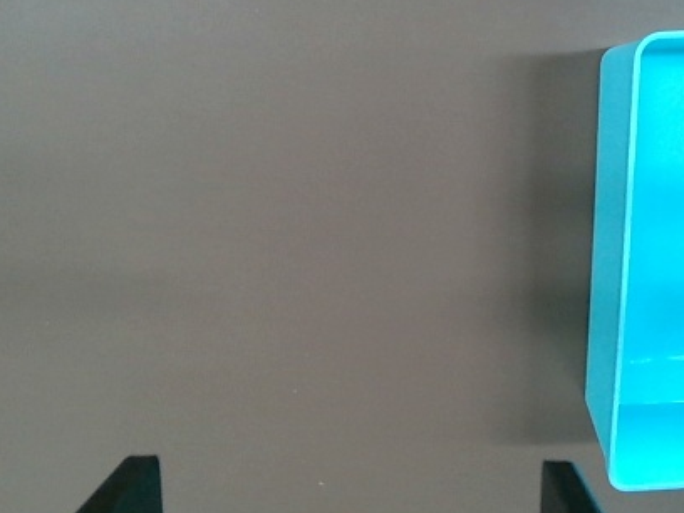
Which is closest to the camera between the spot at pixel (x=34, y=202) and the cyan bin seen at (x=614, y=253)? the cyan bin seen at (x=614, y=253)
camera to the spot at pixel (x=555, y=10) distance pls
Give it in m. 0.454 meters
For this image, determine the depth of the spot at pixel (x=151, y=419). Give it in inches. 23.2 inches
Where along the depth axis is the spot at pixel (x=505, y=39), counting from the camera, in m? 0.463 meters
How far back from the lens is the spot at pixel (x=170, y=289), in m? 0.548 meters
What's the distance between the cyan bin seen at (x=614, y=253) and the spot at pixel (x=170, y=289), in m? 0.350 meters
